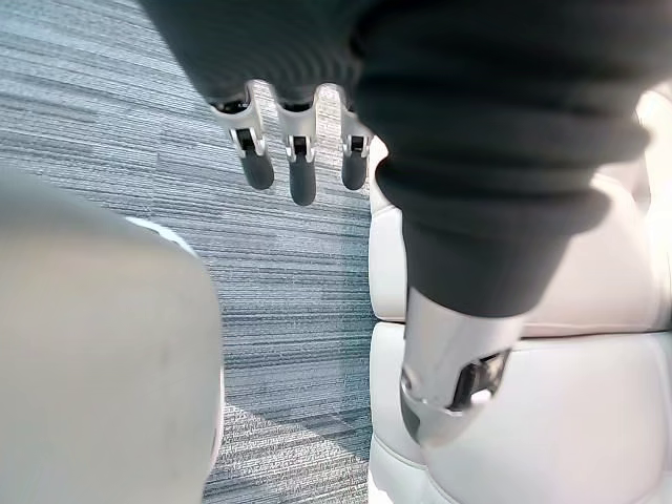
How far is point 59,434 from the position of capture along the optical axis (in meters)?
0.14

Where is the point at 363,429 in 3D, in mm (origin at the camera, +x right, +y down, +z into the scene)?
(41, 357, 670)

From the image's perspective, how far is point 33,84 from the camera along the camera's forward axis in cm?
50.2

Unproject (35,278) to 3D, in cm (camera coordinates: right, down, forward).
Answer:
(-14.9, 0.9, 15.4)

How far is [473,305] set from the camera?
7.7cm

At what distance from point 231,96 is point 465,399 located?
4.50 inches

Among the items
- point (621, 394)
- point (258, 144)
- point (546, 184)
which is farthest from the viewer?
point (621, 394)

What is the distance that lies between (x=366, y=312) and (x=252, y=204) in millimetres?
336

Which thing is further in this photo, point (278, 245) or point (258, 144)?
point (278, 245)

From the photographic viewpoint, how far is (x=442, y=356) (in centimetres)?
8.8

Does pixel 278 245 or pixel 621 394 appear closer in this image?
pixel 621 394

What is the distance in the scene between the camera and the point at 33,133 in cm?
49.4

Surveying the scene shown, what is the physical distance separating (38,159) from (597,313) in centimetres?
81.6

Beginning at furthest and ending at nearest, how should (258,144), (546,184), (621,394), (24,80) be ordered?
1. (24,80)
2. (621,394)
3. (258,144)
4. (546,184)

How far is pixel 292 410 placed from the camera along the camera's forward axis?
0.61 meters

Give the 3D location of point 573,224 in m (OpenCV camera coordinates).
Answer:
(0.046, -0.007, 0.064)

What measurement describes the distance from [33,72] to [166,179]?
0.815 ft

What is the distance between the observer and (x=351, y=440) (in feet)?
2.15

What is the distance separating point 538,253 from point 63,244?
238mm

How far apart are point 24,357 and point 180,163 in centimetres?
52.2

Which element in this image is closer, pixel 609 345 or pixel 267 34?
pixel 267 34

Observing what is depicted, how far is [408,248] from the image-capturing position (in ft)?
0.26

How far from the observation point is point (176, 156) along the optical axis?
1.911 feet
